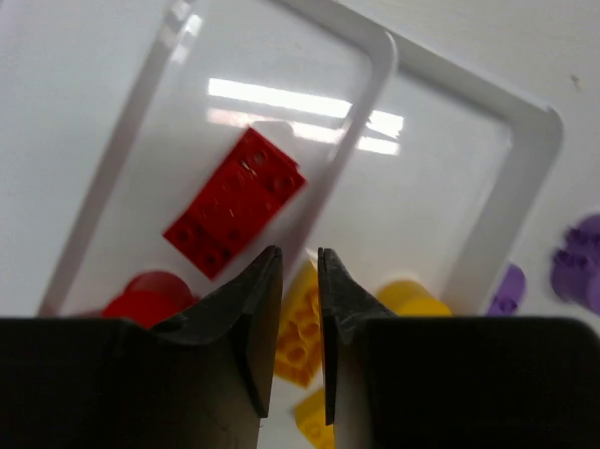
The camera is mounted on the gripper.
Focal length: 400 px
| the plain purple lego at (596, 274) left/right of gripper | Right |
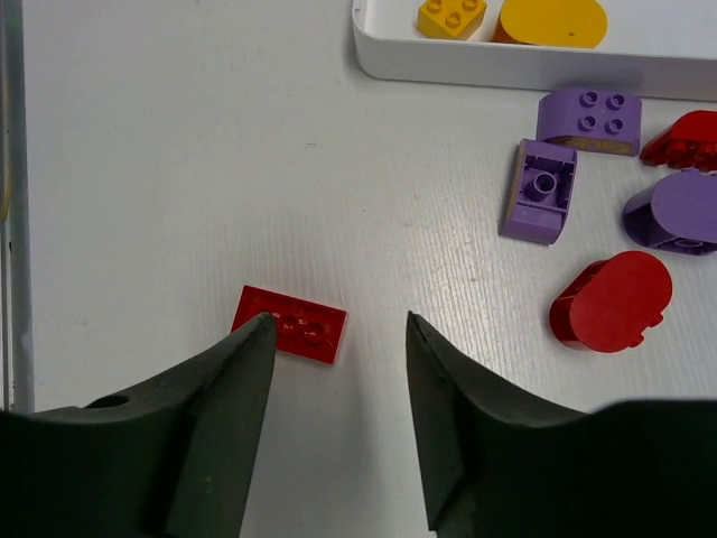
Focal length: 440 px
| the yellow lego at (444, 19) left/right of gripper | Right |
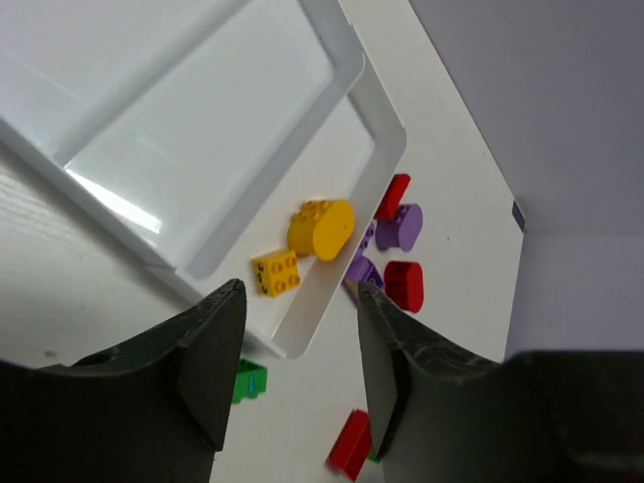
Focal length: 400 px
| the green lego at (252, 379) left/right of gripper | Left |
